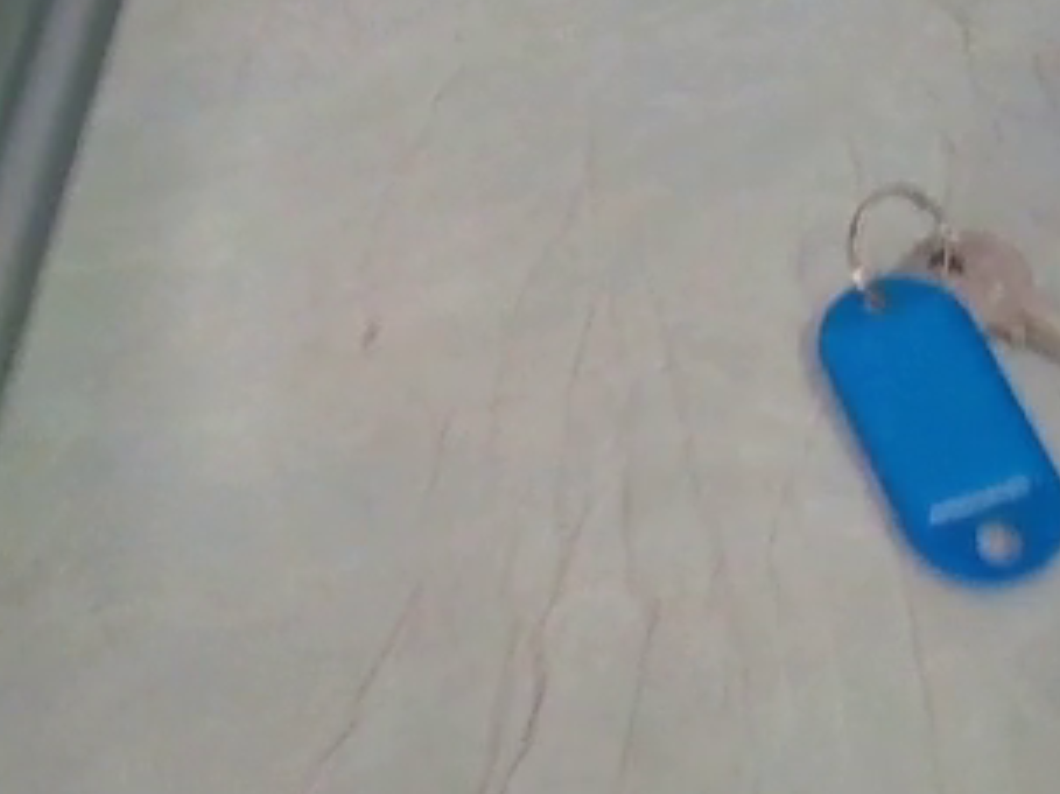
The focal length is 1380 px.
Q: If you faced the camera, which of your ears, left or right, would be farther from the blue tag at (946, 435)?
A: Right
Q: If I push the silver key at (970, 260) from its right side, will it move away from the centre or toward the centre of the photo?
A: Toward the centre
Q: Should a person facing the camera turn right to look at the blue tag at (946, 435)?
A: No
